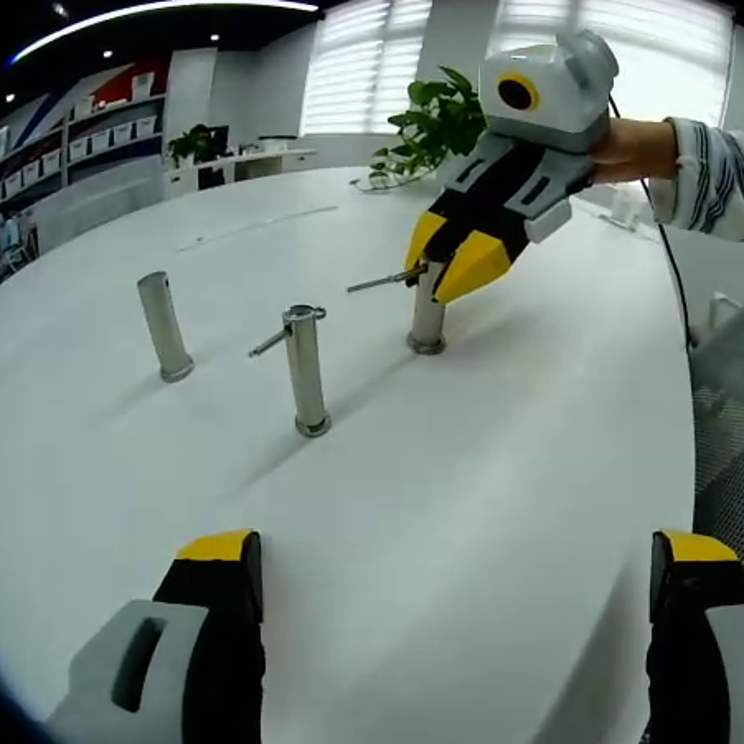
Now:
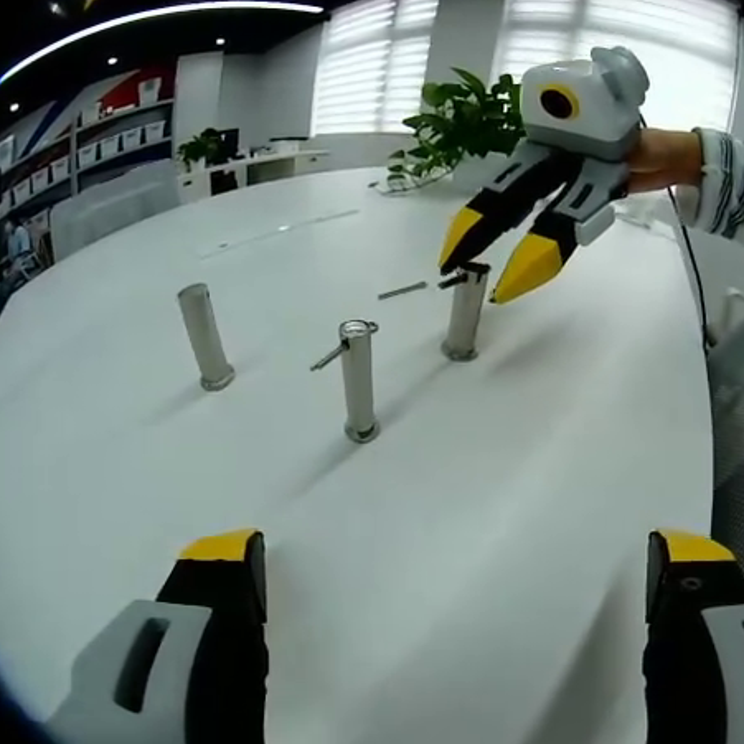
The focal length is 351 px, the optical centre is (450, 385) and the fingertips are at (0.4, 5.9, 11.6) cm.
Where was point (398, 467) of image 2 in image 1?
[349, 461]
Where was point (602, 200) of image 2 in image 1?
[559, 194]
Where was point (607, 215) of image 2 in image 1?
[563, 210]
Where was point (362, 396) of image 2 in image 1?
[310, 388]
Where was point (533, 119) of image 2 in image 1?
[492, 111]
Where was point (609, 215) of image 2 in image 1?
[565, 210]
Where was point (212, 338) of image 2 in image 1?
[171, 328]
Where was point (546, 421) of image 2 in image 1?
[513, 417]
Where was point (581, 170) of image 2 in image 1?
[540, 163]
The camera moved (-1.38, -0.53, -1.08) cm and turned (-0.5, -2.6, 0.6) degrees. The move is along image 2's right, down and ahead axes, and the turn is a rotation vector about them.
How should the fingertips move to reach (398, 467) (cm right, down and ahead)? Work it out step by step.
Match in image 1: (349, 461)
Lens distortion: too large to triangulate
Depth by eye ~ 16.8 cm
Right of the camera ~ -2.5 cm
Down from the camera ~ 4.1 cm
From the fingertips = (right, down, depth) - fingertips = (-2.5, 4.1, 16.8) - (0.4, 5.9, 11.6) = (-2.9, -1.8, 5.2) cm
Between the fingers? no
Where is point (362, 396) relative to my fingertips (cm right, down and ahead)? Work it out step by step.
Match in image 1: (310, 388)
Lens distortion: too large to triangulate
Depth by eye ~ 16.1 cm
Right of the camera = (x - centre x) * depth / focal length = (362 - 450) * 16.1 / 351 = -4.0 cm
Down from the camera = (y - centre y) * depth / focal length = (396 - 385) * 16.1 / 351 = 0.5 cm
From the fingertips = (right, down, depth) - fingertips = (-4.0, 0.5, 16.1) - (0.4, 5.9, 11.6) = (-4.4, -5.4, 4.5) cm
Between the fingers? no
